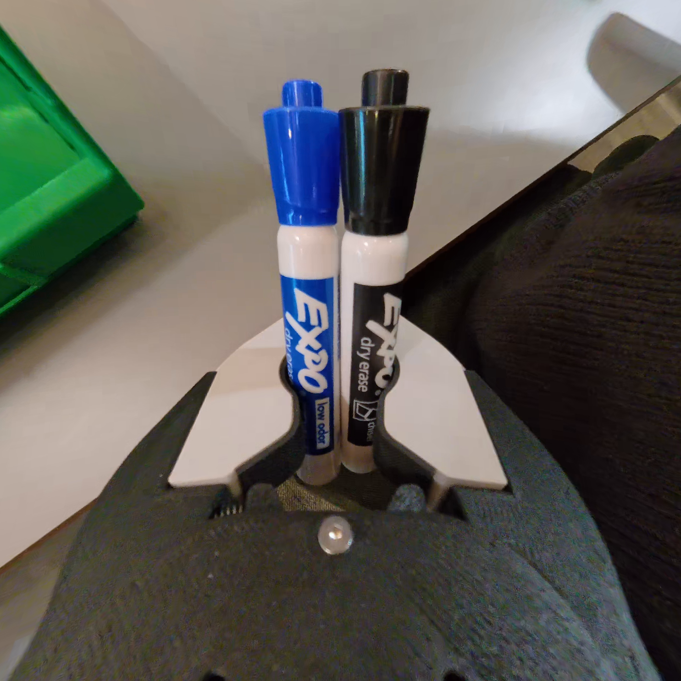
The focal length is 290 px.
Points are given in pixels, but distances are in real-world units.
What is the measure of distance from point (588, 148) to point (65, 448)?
42.1 cm

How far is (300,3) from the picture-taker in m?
0.212

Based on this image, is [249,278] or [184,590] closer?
[184,590]

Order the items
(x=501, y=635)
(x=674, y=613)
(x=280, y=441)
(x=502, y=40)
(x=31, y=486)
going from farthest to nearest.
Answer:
(x=502, y=40) > (x=31, y=486) > (x=674, y=613) > (x=280, y=441) > (x=501, y=635)

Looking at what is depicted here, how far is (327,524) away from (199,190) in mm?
207

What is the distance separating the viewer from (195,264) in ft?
0.587

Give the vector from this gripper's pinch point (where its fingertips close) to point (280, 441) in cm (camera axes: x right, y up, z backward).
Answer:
(-1.3, -3.4, 7.4)

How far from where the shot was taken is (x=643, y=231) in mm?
148

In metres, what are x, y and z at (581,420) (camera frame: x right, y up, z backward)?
(0.124, -0.041, -0.147)

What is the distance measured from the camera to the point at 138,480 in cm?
6.2

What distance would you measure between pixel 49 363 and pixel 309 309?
179mm

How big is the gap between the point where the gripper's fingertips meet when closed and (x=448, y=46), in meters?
0.245

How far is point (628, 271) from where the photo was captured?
148mm

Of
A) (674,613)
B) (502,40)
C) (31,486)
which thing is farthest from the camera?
(502,40)

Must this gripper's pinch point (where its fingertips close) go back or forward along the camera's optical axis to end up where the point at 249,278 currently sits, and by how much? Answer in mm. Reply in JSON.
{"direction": "forward", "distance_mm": 36}

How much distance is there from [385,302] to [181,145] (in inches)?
7.91

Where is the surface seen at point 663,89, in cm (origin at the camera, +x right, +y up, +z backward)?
(26.9, 20.9, -23.8)

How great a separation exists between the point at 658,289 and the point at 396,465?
163 mm

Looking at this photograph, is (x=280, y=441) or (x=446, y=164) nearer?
(x=280, y=441)

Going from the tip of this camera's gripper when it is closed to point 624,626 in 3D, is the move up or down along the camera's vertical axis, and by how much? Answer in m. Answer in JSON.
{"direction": "down", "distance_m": 0.052}

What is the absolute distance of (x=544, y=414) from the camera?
0.532ft

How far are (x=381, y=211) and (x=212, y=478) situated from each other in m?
0.070

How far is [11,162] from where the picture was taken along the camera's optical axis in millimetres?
172

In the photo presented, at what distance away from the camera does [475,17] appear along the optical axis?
0.742 ft

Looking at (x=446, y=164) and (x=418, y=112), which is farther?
(x=446, y=164)

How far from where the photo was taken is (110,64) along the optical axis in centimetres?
19.1

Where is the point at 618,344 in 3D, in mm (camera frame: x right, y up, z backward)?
(138, -2, -142)
